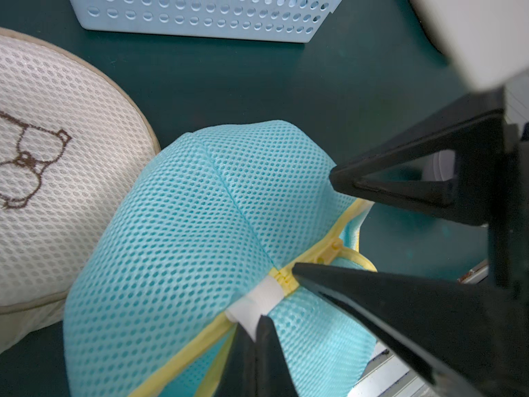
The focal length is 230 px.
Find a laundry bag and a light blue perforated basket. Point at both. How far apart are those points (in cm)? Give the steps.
Laundry bag: pixel (44, 140), depth: about 14.0 cm
Light blue perforated basket: pixel (277, 20), depth: about 25.9 cm
Difference across the image: about 21.7 cm
Depth difference = 25.9 - 14.0 = 11.9 cm
Straight-line distance = sqrt(difference across the image^2 + depth difference^2) = sqrt(21.7^2 + 11.9^2) = 24.7 cm
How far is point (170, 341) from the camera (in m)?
0.091
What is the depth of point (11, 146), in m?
0.128
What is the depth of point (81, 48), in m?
0.212
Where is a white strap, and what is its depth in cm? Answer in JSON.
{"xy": [254, 305], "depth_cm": 9.7}
